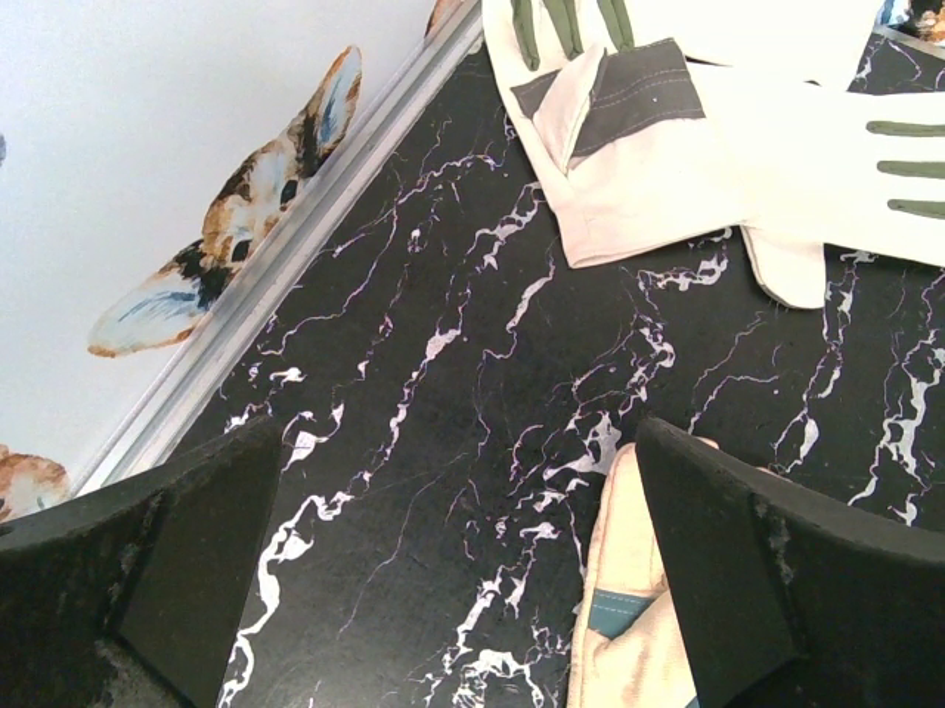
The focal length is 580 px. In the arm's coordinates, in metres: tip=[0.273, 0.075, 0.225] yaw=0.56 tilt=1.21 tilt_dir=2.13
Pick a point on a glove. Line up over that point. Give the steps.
Glove: at (625, 151)
Spot straight below the gripper: (459, 507)
Gap right in the image ~ 0.116 m
Gap up in the image ~ 0.245 m
Image right, in the arm's axes = (cos(yaw), sin(yaw)) = (cos(0.56), sin(0.56)) = (0.847, 0.531)
Image up, in the arm's axes = (-sin(yaw), cos(yaw)) = (-0.531, 0.847)
Move = gap right * image right + gap up * image up = 0.116 * (0.847, 0.531) + 0.245 * (-0.531, 0.847) = (-0.032, 0.269) m
New position = tip + move = (0.273, 0.075) + (-0.032, 0.269) = (0.241, 0.344) m
Distance to move = sqrt((-0.032)**2 + 0.269**2) = 0.271 m
Lined up to begin with (within 0.02 m)? 0.271 >= 0.02, so no
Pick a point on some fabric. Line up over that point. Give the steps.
Fabric: at (628, 652)
Spot straight below the gripper: (459, 507)
Gap right in the image ~ 0.091 m
Gap up in the image ~ -0.078 m
Image right, in the arm's axes = (cos(yaw), sin(yaw)) = (cos(0.56), sin(0.56)) = (0.847, 0.531)
Image up, in the arm's axes = (-sin(yaw), cos(yaw)) = (-0.531, 0.847)
Move = gap right * image right + gap up * image up = 0.091 * (0.847, 0.531) + (-0.078) * (-0.531, 0.847) = (0.118, -0.018) m
New position = tip + move = (0.273, 0.075) + (0.118, -0.018) = (0.391, 0.057) m
Distance to move = sqrt(0.118**2 + (-0.018)**2) = 0.119 m
Lined up to begin with (within 0.02 m)? 0.119 >= 0.02, so no
